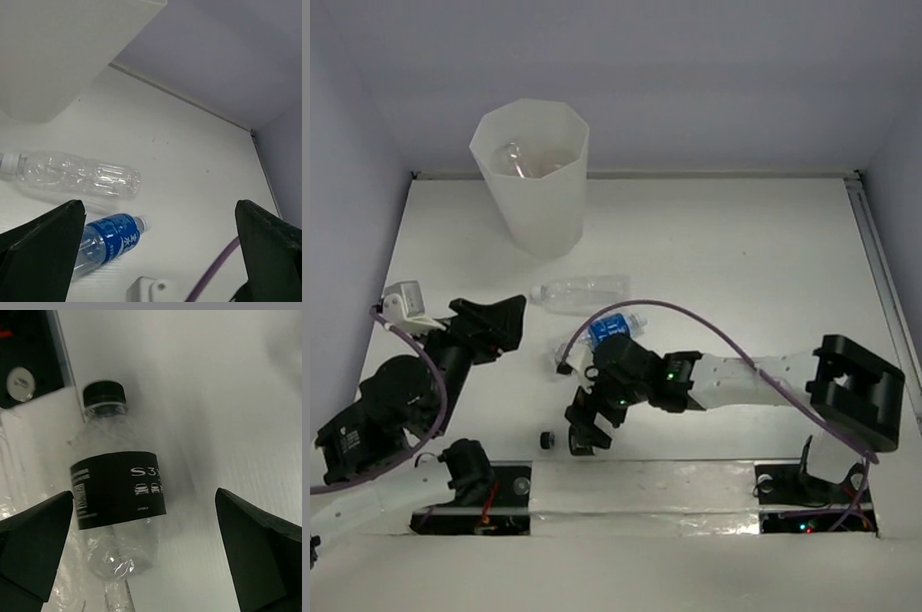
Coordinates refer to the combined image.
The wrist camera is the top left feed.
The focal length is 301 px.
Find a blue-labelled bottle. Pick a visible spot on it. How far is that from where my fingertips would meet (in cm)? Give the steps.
Where the fingertips would meet: pixel (159, 205), depth ~ 14.9 cm
Blue-labelled bottle: pixel (104, 241), depth ~ 42.3 cm
Forward = object depth - fingertip depth = 42.3 - 14.9 = 27.4 cm
Right of the fingertips ~ -8.9 cm
Down from the fingertips ~ 8.1 cm
Distance = sqrt(forward**2 + right**2 + down**2) = sqrt(27.4**2 + (-8.9)**2 + 8.1**2) = 29.9 cm
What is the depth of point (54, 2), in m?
0.330
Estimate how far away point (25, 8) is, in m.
0.341
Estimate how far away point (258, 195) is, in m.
0.882
